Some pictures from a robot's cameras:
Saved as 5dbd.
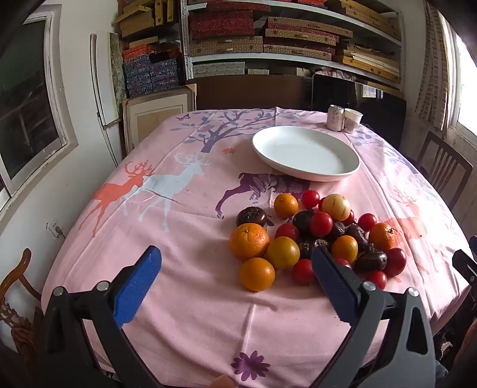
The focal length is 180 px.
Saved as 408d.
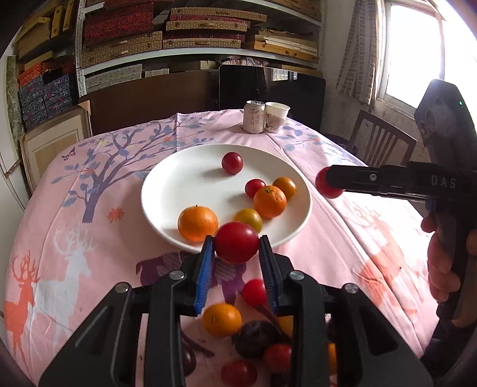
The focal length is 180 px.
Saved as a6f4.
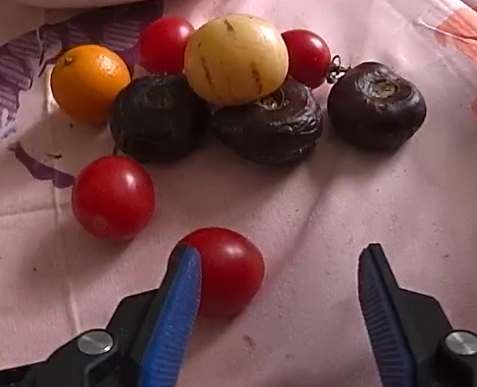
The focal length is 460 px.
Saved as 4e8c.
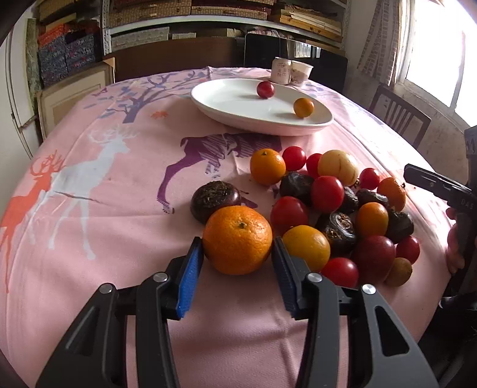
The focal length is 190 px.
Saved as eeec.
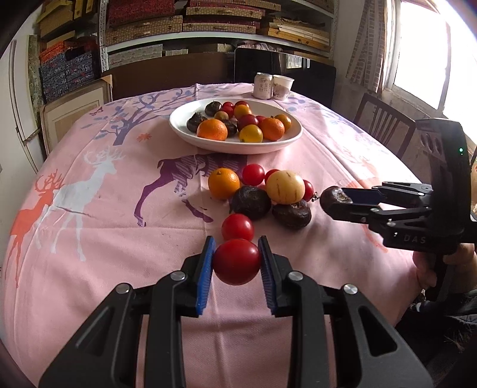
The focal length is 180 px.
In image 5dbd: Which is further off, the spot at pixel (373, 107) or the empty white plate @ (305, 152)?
spot at pixel (373, 107)

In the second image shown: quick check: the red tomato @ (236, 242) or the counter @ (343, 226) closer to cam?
red tomato

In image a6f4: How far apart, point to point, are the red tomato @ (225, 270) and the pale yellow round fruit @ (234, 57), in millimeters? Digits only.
75

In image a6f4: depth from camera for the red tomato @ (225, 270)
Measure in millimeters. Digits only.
138

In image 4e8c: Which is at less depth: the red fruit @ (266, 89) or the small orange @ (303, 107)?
small orange

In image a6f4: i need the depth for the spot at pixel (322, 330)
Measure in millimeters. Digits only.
141

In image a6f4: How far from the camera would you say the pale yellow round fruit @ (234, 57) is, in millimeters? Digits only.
159

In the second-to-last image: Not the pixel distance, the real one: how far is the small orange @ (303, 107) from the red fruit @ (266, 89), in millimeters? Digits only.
98

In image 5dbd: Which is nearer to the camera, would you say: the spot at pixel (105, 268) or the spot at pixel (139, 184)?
spot at pixel (105, 268)

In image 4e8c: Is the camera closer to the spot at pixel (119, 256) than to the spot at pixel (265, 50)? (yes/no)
Yes

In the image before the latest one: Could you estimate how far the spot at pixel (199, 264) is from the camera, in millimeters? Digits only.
108

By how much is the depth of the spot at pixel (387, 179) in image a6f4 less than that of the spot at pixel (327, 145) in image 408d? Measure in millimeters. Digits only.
289

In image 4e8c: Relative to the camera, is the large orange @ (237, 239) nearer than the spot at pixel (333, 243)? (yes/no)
Yes

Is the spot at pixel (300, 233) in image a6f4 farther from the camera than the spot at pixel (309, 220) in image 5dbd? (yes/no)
No

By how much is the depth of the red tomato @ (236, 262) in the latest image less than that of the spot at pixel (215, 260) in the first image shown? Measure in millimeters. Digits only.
121

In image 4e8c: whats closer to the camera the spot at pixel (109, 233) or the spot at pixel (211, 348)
spot at pixel (211, 348)

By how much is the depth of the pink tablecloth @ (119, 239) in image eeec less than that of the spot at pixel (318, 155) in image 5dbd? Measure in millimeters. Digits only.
246

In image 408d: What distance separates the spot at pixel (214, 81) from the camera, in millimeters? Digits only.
1045

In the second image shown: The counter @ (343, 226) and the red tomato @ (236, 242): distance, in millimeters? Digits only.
226

